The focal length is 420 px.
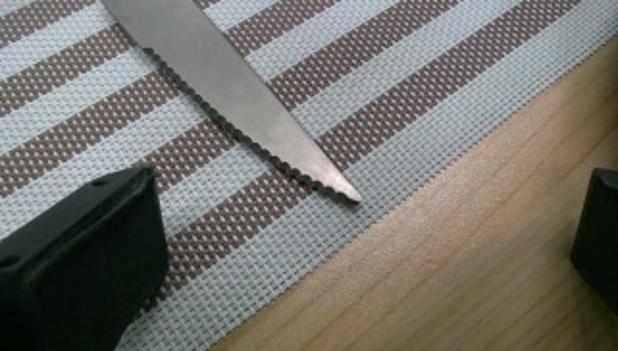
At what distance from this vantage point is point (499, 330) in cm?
8.6

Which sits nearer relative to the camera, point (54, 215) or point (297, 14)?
point (54, 215)

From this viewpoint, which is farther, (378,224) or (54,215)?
(378,224)

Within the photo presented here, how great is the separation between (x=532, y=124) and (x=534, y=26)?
3.4 cm

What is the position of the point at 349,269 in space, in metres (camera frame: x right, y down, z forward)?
(0.009, 0.021, 0.094)

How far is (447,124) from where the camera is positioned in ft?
0.352

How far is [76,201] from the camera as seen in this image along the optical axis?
2.88 inches

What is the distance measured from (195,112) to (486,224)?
0.079 m

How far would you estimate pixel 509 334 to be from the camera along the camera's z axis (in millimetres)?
85

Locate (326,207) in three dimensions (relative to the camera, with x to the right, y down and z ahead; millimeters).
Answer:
(4, 8, 100)

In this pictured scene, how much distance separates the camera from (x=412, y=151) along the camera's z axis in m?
0.105

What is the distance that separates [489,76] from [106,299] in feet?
0.344

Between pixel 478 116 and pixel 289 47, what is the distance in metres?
0.056

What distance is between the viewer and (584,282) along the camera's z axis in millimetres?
88

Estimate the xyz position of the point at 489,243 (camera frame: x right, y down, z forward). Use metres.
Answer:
(0.042, 0.016, 0.094)

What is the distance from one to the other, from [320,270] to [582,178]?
0.226 feet

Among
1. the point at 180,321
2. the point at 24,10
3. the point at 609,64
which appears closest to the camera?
the point at 180,321

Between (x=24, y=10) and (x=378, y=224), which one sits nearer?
(x=378, y=224)

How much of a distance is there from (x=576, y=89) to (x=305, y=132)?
0.247 feet

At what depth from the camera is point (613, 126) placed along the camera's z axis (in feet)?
0.342

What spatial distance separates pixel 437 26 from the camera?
0.121 metres

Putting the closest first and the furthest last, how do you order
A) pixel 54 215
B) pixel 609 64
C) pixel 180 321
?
pixel 54 215
pixel 180 321
pixel 609 64

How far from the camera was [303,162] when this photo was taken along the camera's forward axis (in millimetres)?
103
